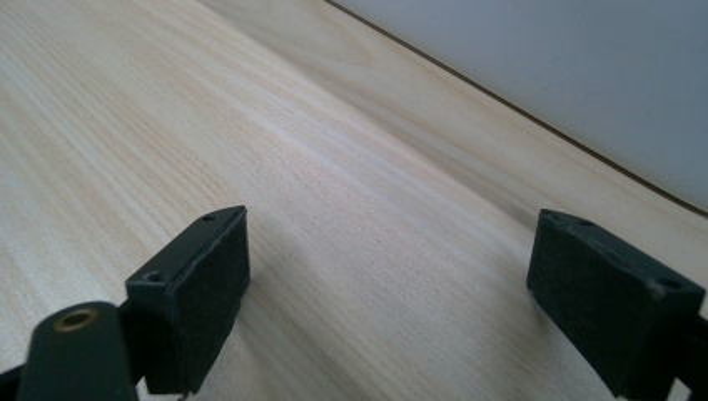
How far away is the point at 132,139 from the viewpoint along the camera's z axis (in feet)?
0.429

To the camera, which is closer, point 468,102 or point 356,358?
point 356,358

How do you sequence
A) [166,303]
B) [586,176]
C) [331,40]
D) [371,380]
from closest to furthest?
[166,303] < [371,380] < [586,176] < [331,40]

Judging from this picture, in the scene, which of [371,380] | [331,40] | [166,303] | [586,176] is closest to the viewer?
[166,303]

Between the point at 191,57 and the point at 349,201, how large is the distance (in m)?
0.097

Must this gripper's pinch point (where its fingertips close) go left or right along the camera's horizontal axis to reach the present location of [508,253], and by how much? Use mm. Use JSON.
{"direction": "right", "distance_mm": 37}

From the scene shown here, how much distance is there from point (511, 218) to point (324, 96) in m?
0.081

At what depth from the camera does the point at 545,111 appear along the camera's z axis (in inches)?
5.25

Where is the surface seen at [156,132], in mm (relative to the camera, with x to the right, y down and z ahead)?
(-72, -25, 132)

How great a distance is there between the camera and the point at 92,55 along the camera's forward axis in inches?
6.03

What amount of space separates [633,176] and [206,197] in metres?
0.144

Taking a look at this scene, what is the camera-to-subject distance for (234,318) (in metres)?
0.100

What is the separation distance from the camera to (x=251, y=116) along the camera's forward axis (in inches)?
5.34

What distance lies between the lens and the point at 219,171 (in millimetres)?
124

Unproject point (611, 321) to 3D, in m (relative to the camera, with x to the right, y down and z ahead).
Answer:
(0.044, 0.021, 0.062)

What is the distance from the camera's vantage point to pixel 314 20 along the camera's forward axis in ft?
0.533

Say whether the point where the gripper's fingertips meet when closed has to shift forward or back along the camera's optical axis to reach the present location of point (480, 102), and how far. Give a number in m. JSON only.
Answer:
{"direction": "forward", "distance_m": 0.024}

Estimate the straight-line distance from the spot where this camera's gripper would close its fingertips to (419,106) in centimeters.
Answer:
5.1

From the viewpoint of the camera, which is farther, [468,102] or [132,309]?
[468,102]

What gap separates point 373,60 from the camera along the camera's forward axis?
14.9 cm

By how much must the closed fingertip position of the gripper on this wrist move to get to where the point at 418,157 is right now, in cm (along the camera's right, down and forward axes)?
(1.3, -2.1, 1.3)

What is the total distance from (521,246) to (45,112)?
17.7 cm

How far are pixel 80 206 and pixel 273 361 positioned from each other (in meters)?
0.082

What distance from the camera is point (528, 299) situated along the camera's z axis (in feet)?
0.334

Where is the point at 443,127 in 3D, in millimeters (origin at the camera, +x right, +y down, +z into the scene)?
(32, -26, 132)

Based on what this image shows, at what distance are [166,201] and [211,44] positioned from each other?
0.077m
